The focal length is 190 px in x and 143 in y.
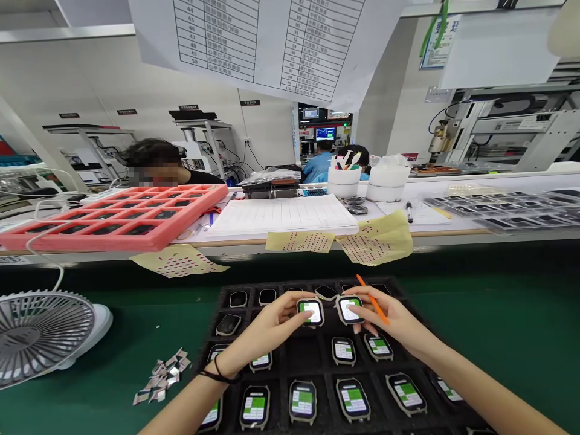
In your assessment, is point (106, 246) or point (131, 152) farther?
point (131, 152)

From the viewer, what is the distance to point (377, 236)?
0.34 metres

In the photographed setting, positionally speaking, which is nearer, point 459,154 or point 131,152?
point 131,152

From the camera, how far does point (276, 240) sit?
0.35 m

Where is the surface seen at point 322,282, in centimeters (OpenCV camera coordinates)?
(8.3, 21.8, 48.5)

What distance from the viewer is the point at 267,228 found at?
38.4 centimetres

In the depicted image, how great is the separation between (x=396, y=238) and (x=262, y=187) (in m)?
0.38

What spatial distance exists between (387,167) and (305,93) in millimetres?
340

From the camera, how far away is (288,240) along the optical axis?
1.154 ft

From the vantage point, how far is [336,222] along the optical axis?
1.274 ft

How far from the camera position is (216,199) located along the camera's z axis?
548 mm

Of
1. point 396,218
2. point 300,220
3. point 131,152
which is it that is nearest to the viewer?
point 396,218

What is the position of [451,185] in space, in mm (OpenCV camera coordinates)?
(495, -131, 596)

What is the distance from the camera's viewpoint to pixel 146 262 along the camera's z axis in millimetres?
392

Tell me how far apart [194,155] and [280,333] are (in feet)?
8.43

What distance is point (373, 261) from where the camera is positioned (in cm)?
40.8

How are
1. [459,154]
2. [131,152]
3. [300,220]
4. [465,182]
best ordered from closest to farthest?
[300,220] < [465,182] < [131,152] < [459,154]

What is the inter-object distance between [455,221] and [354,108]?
345mm

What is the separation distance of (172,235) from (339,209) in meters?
0.36

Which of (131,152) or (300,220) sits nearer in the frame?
(300,220)

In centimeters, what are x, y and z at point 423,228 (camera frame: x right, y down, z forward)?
(25.3, 2.6, 36.5)

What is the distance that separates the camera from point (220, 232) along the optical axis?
0.38m

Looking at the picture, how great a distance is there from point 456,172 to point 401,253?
1024 millimetres
